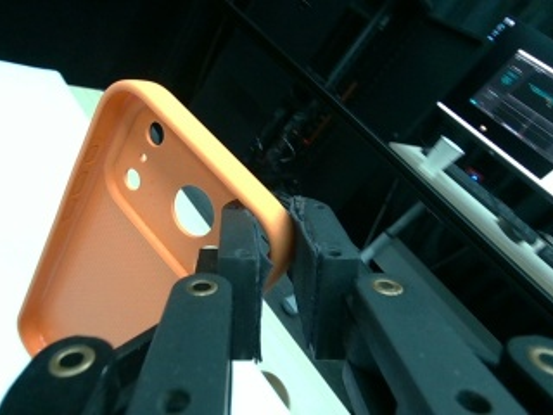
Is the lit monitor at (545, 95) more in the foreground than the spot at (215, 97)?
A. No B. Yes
B
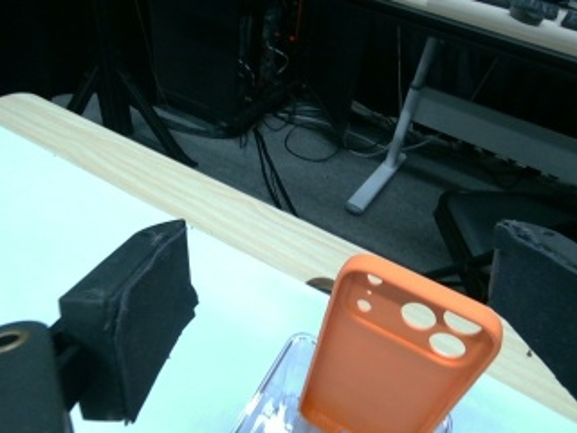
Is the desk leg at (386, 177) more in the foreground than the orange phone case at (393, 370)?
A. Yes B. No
B
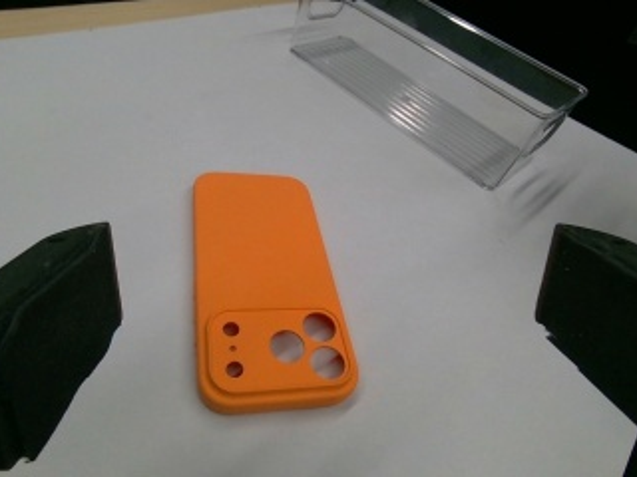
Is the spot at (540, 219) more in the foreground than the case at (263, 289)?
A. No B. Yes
A
